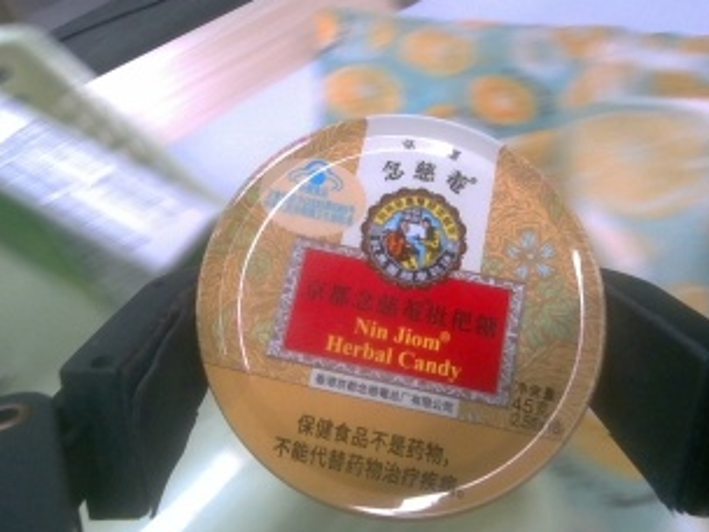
I want to know how far point 220,47 is from the camera.
37.8 centimeters
Can you tell how far point 467,215 is from the camera?
7.7 centimeters
Distance of point 162,297 from the lens?
7.9 centimeters
What's the distance from my viewpoint to point 229,40?
38.3 centimeters
Camera distance of point 504,463?
7.1 centimeters
Tell me the distance between point 162,297 and point 467,215.
4.9 centimeters
